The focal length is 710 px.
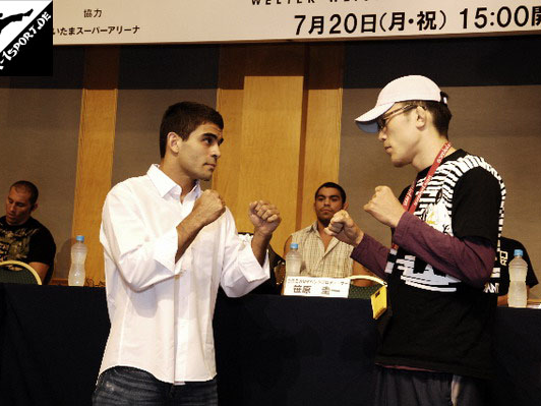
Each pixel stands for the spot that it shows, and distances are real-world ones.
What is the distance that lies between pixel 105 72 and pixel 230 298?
4356 millimetres

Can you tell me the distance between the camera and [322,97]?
598cm

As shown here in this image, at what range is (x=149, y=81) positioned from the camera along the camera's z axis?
6.38 m

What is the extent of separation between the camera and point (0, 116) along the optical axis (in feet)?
21.9

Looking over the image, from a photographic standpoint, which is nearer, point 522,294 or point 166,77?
point 522,294

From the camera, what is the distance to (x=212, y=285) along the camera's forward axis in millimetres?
2318

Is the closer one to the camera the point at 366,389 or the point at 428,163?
the point at 428,163

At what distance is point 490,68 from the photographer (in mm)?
5637

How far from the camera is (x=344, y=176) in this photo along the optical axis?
5.90 m

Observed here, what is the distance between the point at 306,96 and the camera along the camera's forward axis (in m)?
5.99

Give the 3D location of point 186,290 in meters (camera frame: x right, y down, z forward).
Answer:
(-0.26, 0.27, 2.18)

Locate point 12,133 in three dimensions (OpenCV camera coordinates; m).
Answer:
(-2.40, -0.64, 6.65)

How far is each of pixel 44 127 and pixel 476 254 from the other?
554cm

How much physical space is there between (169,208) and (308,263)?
10.2 ft

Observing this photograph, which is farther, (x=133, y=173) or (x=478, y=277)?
(x=133, y=173)

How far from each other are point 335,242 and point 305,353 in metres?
2.78

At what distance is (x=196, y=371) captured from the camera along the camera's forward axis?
211cm

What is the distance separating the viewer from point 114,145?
21.1 feet

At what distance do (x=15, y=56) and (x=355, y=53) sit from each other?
10.0 feet

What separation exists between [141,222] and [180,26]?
3558mm

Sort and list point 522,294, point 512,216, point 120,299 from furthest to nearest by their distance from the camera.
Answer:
point 512,216 → point 522,294 → point 120,299

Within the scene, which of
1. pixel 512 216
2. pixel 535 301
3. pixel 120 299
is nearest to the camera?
pixel 120 299

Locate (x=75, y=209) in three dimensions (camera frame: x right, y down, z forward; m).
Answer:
(-1.74, 0.05, 6.39)
